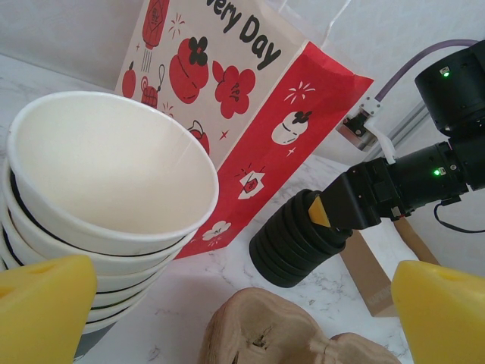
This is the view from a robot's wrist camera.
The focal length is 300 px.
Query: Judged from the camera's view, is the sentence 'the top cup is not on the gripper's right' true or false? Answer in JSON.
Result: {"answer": "true"}
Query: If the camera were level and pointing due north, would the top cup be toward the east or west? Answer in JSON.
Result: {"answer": "west"}
